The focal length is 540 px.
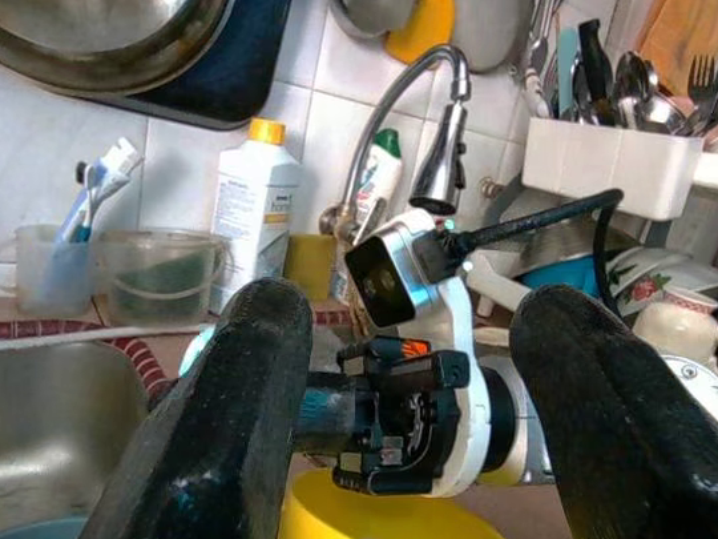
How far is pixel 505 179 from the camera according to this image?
3.091 feet

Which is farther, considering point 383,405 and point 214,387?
point 383,405

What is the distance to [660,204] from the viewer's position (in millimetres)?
624

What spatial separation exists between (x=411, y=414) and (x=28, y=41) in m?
0.458

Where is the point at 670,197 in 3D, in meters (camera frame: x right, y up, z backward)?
(0.370, 0.085, -0.617)

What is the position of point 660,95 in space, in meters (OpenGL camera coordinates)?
(0.368, 0.213, -0.635)

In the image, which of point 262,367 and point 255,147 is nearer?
point 262,367

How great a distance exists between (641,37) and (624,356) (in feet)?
3.600

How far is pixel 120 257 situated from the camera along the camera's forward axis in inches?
20.15

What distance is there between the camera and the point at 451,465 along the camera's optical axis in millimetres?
218

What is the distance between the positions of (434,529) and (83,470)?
1.311 ft

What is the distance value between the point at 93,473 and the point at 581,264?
69.0cm

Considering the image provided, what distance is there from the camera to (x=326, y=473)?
0.288 metres

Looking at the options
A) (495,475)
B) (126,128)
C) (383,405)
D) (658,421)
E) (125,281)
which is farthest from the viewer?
(126,128)

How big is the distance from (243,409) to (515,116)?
0.938m

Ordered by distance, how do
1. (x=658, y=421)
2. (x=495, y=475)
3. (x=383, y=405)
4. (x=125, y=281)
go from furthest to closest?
(x=125, y=281), (x=495, y=475), (x=383, y=405), (x=658, y=421)

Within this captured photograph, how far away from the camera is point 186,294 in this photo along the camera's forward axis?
1.774 ft

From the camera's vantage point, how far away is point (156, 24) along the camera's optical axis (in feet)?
1.556

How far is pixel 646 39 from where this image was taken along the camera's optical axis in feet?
3.093

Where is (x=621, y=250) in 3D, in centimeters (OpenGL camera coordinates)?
(39.9, 2.9, -79.5)

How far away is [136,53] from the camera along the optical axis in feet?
1.604

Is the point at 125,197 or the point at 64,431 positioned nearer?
the point at 64,431

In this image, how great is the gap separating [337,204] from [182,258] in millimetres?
267
